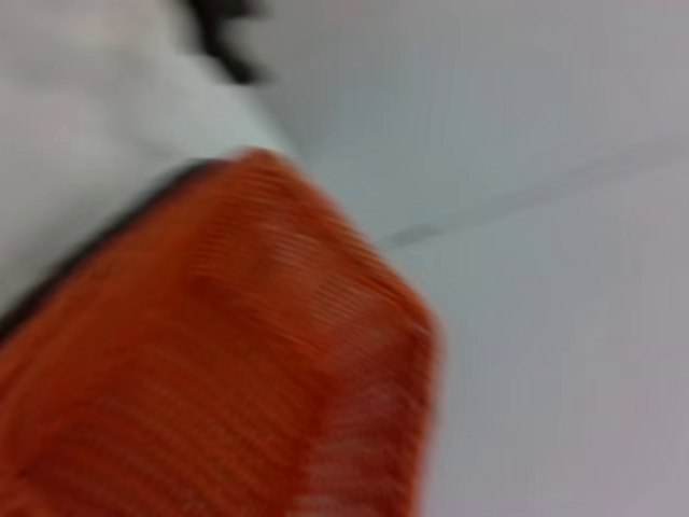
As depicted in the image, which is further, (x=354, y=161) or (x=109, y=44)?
(x=354, y=161)

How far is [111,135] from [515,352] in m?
0.402

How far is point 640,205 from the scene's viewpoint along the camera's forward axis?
2.024 ft

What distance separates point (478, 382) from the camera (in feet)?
2.056

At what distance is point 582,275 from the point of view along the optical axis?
0.648 metres

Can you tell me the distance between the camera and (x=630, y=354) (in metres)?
0.574

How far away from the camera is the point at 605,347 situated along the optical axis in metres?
0.587

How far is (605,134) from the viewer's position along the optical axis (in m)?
0.609

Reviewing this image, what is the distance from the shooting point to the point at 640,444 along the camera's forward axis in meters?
0.540

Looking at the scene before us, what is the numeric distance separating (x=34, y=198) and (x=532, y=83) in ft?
1.441

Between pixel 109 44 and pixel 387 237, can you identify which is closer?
pixel 109 44

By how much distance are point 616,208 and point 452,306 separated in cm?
18.3

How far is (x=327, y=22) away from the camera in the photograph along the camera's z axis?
0.671 metres

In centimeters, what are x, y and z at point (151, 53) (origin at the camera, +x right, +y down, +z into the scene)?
(-17.4, -18.0, 57.2)

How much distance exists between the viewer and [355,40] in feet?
2.186

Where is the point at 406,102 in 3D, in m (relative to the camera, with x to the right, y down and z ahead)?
(0.056, -0.161, 0.667)

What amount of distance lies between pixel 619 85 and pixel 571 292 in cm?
19.9

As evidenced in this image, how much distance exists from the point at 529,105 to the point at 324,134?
223 millimetres

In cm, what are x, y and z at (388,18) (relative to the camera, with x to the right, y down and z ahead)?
(3.6, -23.7, 64.3)

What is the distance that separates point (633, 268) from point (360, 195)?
290 mm
